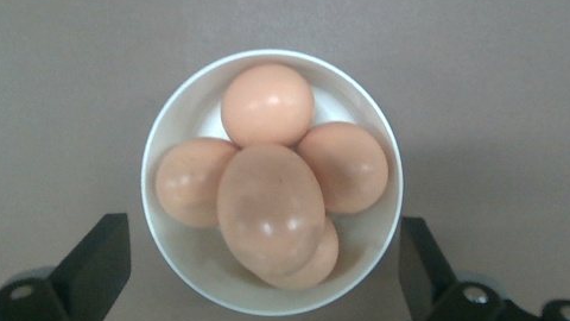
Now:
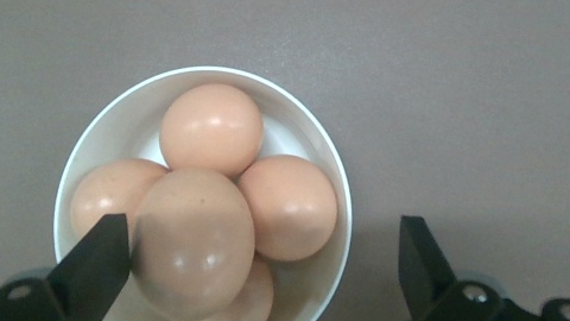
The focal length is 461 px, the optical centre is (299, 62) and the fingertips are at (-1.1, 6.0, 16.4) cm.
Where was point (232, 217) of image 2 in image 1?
[304, 186]
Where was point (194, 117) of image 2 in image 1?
[252, 97]
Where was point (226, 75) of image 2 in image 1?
[276, 56]
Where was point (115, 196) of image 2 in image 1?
[195, 174]
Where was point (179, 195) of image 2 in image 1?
[257, 171]
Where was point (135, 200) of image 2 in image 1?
[215, 175]
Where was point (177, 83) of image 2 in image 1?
[232, 67]
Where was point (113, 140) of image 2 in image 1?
[180, 123]
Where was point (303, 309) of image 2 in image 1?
[364, 252]
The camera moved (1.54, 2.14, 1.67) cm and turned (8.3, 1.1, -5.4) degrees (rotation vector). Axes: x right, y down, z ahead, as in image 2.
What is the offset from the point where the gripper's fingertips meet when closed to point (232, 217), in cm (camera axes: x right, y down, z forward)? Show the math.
Same point in image 1: (304, 186)
Lens distortion: small
With the camera's turn undone = (304, 186) rotated by (-8.3, -1.1, 5.4) degrees = (280, 260)
Shift in x = 280 − 232 = 48 px
Pixels from centre = 280 − 299 = -19 px
Depth = (focal length × move right − pixels from centre × move ahead) / shift = (461 × 1.54 − (-19) × 1.67) / 48 = (709.94 − (-31.73)) / 48 = 741.67 / 48 = 15.5 cm
Right of the camera = (x − centre x) × depth / focal length = (232 − 299) × 15.5 / 461 = -2.3 cm
Down from the camera = (y − centre y) × depth / focal length = (217 − 62) × 15.5 / 461 = 5.2 cm
Offset = (right, down, depth) − fingertips = (-2.3, 5.2, 15.5) − (-1.1, 6.0, 16.4) = (-1.2, -0.8, -0.9) cm
If I closed now, would that point be between the fingertips? yes
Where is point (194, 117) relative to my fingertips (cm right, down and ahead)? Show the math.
Same point in image 1: (252, 97)
Lens distortion: small
With the camera's turn undone = (252, 97) rotated by (-8.3, -1.1, 5.4) degrees = (236, 160)
Shift in y = 160 − 117 = 43 px
Pixels from centre = 160 − 62 = 98 px
Depth = (focal length × move down − pixels from centre × move ahead) / shift = (461 × 2.14 − 98 × 1.67) / 43 = (986.54 − 163.66) / 43 = 822.88 / 43 = 19.1 cm
Right of the camera = (x − centre x) × depth / focal length = (194 − 299) × 19.1 / 461 = -4.4 cm
Down from the camera = (y − centre y) × depth / focal length = (117 − 62) × 19.1 / 461 = 2.3 cm
Offset = (right, down, depth) − fingertips = (-4.4, 2.3, 19.1) − (-1.1, 6.0, 16.4) = (-3.3, -3.7, 2.7) cm
If I closed now, would that point be between the fingertips? no
